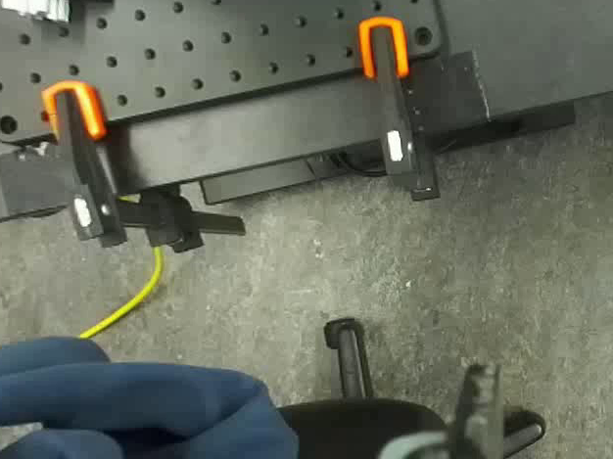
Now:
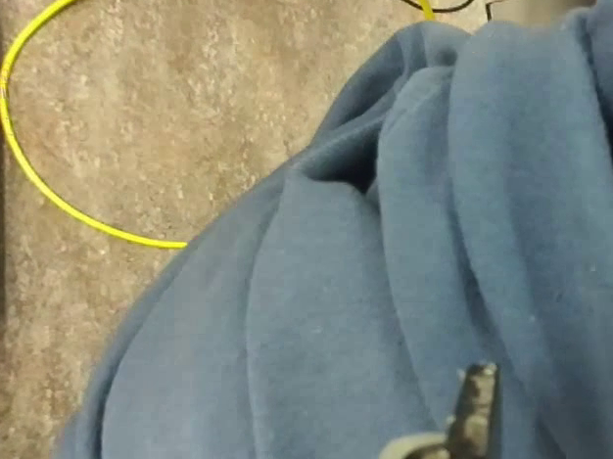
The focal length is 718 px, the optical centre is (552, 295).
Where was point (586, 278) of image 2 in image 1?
out of view
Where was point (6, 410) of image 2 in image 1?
out of view
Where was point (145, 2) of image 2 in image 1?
out of view
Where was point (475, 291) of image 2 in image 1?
out of view
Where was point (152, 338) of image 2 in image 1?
out of view
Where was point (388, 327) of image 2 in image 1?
out of view
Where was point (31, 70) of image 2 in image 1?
out of view
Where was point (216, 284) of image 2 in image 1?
out of view
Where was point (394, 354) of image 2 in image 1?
out of view
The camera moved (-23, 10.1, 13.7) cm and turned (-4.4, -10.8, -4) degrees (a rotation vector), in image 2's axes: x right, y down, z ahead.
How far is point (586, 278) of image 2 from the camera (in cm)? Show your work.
Match in image 1: out of view, so can't triangulate
Depth ~ 16.7 cm
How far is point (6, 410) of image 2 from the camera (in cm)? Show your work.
Match in image 1: out of view, so can't triangulate
Depth ~ 141.5 cm
